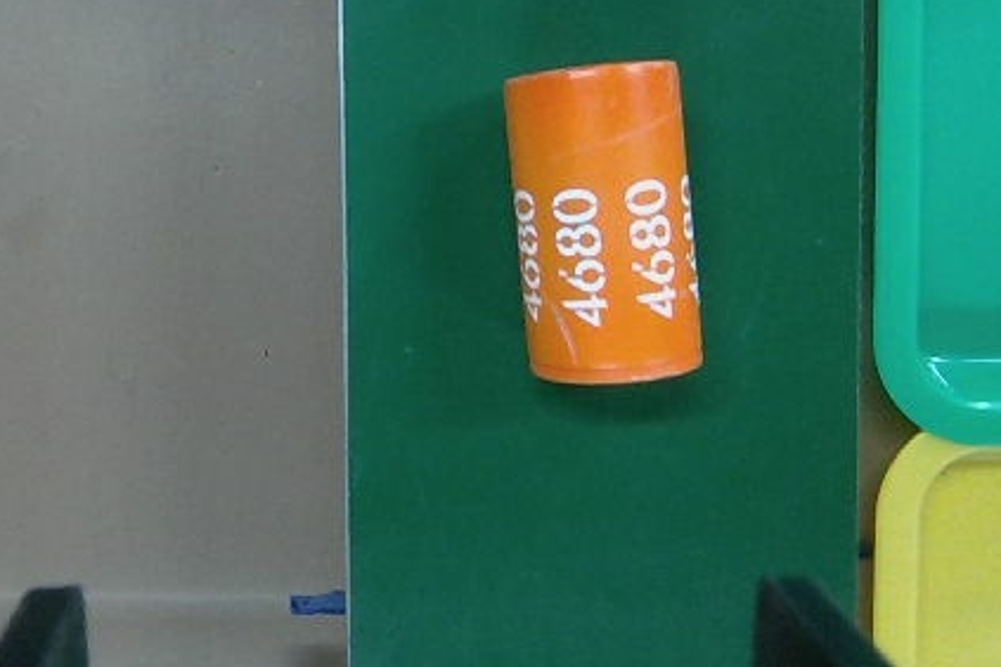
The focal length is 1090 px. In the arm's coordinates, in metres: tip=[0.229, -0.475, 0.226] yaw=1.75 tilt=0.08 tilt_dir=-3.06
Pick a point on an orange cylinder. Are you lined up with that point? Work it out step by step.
Orange cylinder: at (595, 131)
Going straight down, the gripper lands at: (374, 409)
Offset right in the picture ≈ 0.058 m
Offset up in the picture ≈ 0.077 m
Picture right, in the arm's axes = (cos(yaw), sin(yaw)) = (cos(1.75), sin(1.75)) = (-0.178, 0.984)
Picture up, in the arm's axes = (-sin(yaw), cos(yaw)) = (-0.984, -0.178)
Move = offset right × picture right + offset up × picture up = 0.058 × (-0.178, 0.984) + 0.077 × (-0.984, -0.178) = (-0.086, 0.043) m
Target = tip + move = (0.229, -0.475) + (-0.086, 0.043) = (0.143, -0.432) m
Distance to move = √((-0.086)² + 0.043²) = 0.096 m
Lined up (within 0.02 m)? 0.096 ≥ 0.02, so no
